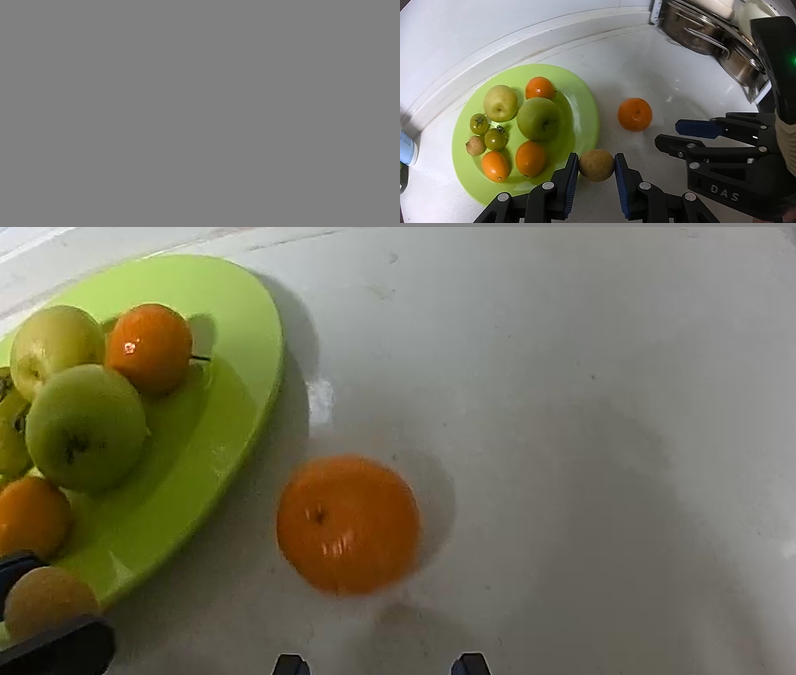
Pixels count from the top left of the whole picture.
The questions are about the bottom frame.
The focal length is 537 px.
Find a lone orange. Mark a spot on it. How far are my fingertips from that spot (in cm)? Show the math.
Where the fingertips would meet: at (384, 674), depth ≈ 12.9 cm
Lone orange: at (348, 524), depth ≈ 14.4 cm
Ahead = object depth − fingertip depth = 14.4 − 12.9 = 1.5 cm
Right of the fingertips ≈ -0.9 cm
Down from the fingertips ≈ -3.7 cm
Total distance = √(ahead² + right² + down²) = √(1.5² + (-0.9)² + (-3.7)²) = 4.1 cm
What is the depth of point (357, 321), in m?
0.23
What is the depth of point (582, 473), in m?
0.18
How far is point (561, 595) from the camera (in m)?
0.16
